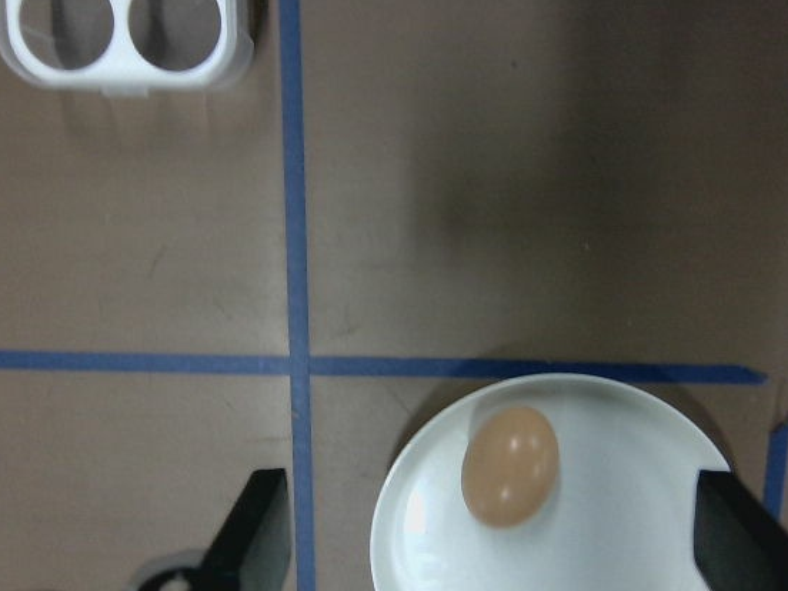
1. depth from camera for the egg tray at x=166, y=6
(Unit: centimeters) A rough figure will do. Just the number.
30
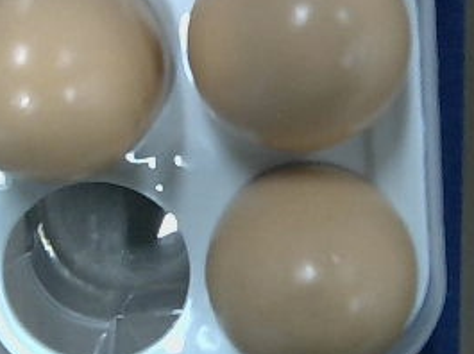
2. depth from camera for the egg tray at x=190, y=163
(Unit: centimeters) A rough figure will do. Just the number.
17
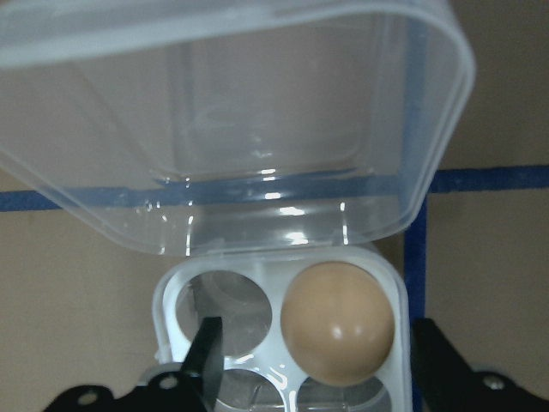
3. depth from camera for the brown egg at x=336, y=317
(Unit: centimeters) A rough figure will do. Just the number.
13
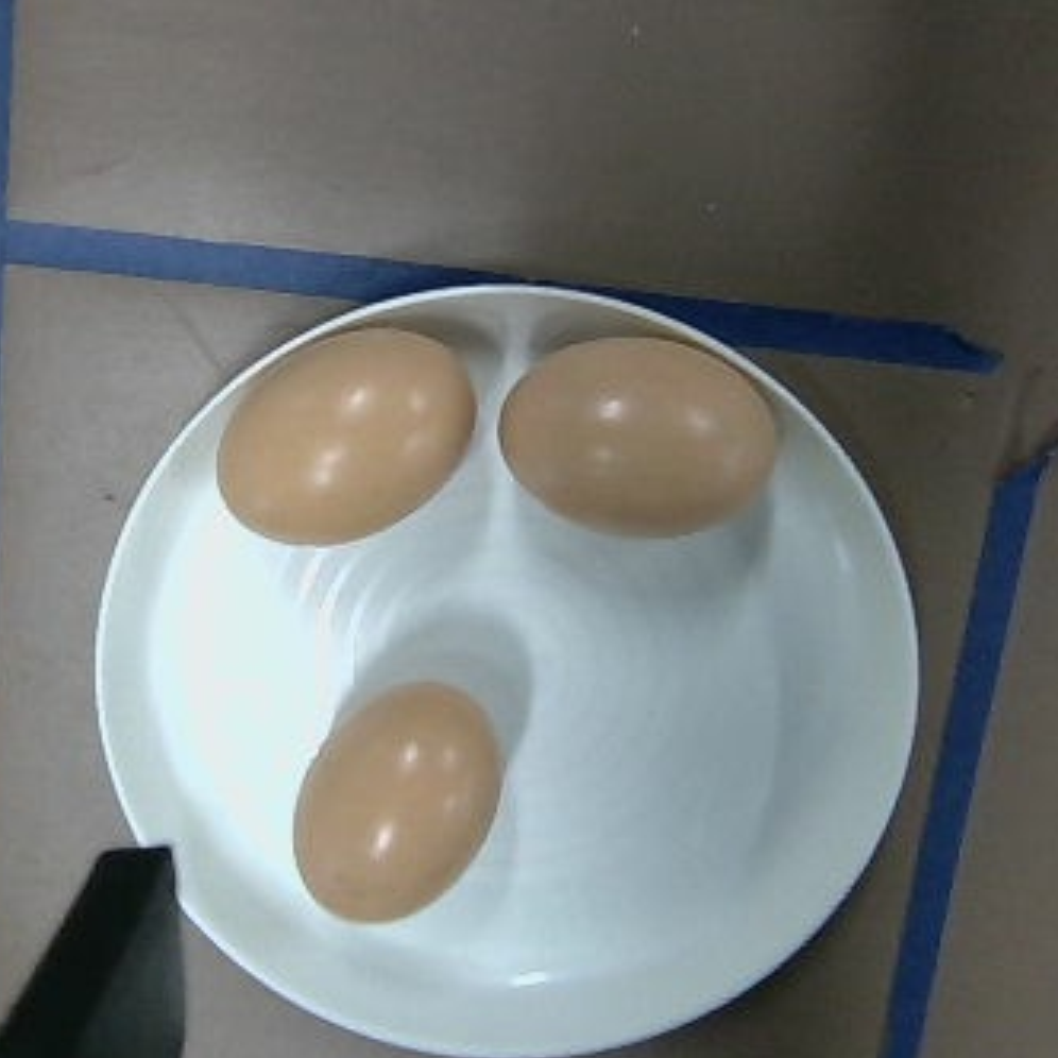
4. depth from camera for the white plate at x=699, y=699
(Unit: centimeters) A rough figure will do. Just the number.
35
